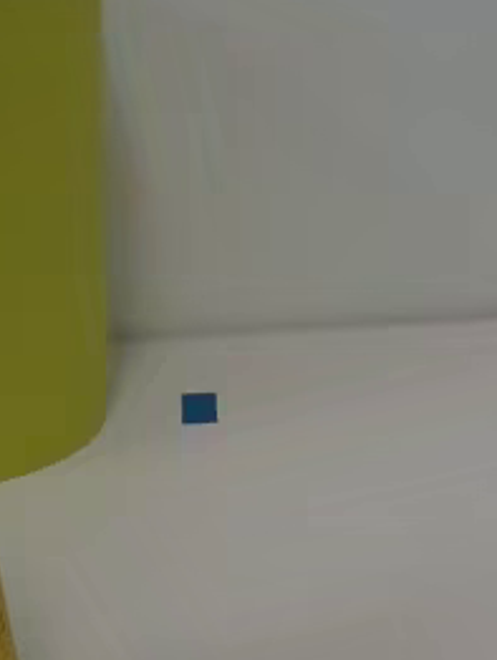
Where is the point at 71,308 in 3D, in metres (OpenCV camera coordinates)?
(-0.081, -0.008, 0.478)

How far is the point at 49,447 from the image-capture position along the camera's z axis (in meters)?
0.48

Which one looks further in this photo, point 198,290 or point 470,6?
point 198,290

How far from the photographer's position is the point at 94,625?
37.0 cm

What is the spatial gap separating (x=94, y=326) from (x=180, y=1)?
187mm

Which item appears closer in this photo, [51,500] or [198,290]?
[51,500]

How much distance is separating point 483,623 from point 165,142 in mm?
345

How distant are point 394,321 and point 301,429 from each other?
159mm

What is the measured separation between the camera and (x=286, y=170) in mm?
608

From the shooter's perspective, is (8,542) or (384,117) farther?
(384,117)

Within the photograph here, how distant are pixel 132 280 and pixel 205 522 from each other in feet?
0.74

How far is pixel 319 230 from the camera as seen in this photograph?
62.4cm

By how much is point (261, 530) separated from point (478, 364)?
225mm

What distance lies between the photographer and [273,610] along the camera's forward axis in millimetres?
374

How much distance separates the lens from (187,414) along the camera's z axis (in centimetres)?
54.1

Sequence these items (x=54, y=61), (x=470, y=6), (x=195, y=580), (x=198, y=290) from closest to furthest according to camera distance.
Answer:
(x=195, y=580), (x=54, y=61), (x=470, y=6), (x=198, y=290)

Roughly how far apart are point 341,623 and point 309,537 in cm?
6.2

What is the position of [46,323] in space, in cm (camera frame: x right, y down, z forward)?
(-9.0, -0.1, 46.5)

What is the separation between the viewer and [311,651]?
35.0 cm

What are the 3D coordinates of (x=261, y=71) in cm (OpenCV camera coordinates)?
(0.8, -14.0, 58.6)

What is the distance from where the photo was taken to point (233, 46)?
0.58 m

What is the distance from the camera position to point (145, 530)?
17.00 inches

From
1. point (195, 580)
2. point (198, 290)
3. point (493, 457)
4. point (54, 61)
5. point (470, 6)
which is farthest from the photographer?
point (198, 290)
